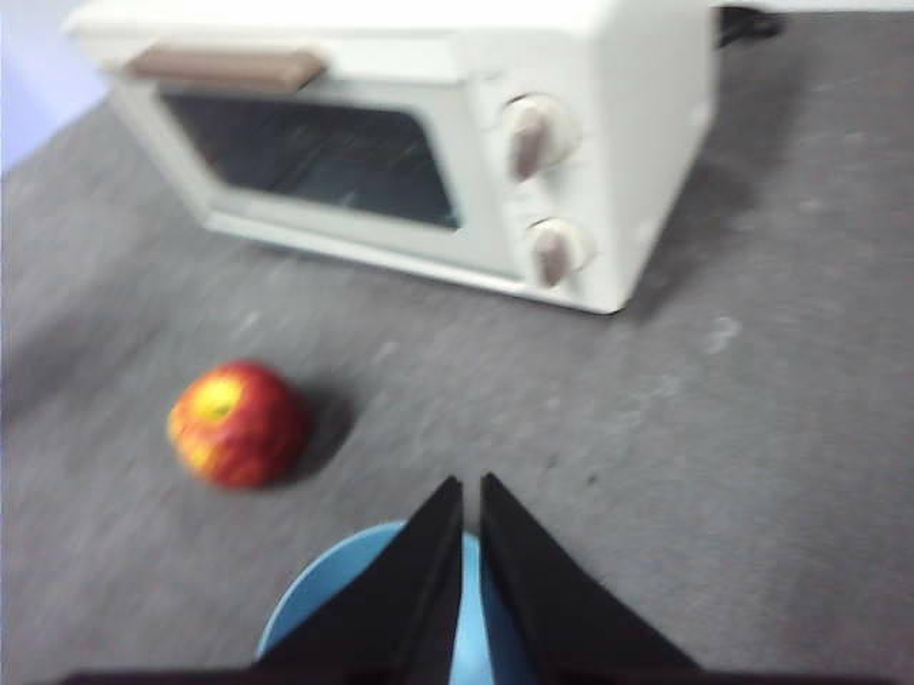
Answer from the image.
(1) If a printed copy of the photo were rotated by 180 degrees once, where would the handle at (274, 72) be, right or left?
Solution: right
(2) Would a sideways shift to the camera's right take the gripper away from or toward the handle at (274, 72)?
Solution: away from
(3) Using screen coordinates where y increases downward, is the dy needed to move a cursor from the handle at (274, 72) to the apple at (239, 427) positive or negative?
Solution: positive
